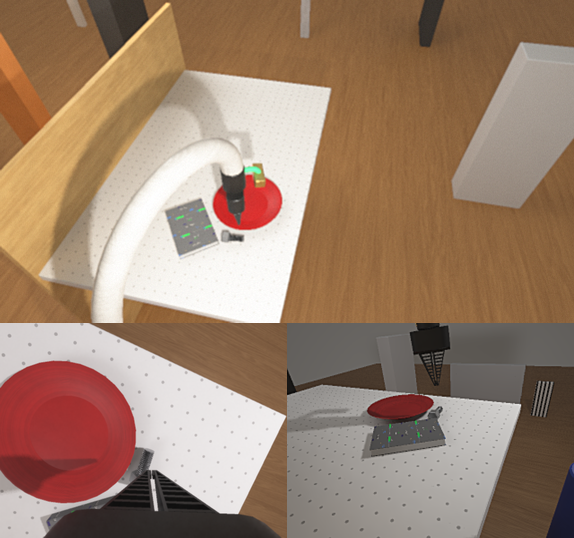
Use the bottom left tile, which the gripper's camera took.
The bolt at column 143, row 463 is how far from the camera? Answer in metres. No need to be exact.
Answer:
The bolt at column 143, row 463 sits about 0.24 metres away.
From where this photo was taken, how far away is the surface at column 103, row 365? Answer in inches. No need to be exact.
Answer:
That's 9 inches.
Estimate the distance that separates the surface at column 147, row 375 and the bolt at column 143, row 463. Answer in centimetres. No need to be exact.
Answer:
My estimate is 15 centimetres.
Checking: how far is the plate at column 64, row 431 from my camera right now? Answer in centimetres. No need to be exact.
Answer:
Estimated at 24 centimetres.
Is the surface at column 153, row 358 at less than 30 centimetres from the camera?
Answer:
Yes.
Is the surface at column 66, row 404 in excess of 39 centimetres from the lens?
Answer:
No.
